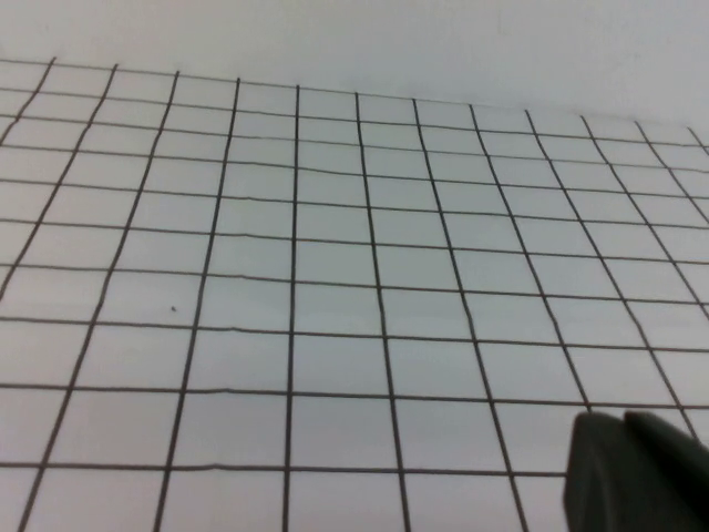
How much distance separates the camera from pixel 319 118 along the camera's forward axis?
1.729ft

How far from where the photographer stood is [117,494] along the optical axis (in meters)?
0.28

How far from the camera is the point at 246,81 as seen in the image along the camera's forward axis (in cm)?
55.5

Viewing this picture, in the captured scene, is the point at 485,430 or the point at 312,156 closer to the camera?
the point at 485,430

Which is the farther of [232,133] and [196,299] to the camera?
[232,133]

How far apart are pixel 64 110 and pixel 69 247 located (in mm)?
149

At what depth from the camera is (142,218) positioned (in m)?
0.41

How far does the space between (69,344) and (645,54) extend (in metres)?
0.50

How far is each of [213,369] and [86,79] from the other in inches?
11.74

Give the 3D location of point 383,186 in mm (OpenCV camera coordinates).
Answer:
(22, -66, 474)

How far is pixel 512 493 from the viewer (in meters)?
0.31

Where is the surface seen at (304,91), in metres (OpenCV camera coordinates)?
(-0.040, -0.156, 0.555)

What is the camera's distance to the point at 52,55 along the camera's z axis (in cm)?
53.4

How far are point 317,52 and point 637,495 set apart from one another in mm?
522

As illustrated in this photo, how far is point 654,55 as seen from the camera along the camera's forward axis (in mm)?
571

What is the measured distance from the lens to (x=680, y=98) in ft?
1.97

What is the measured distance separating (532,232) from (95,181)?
28.9 cm

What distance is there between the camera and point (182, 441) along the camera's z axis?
0.992 feet

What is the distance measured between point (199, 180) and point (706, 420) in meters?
0.33

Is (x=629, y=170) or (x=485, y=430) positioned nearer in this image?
(x=485, y=430)

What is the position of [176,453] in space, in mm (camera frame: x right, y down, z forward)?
(-77, 76, 298)
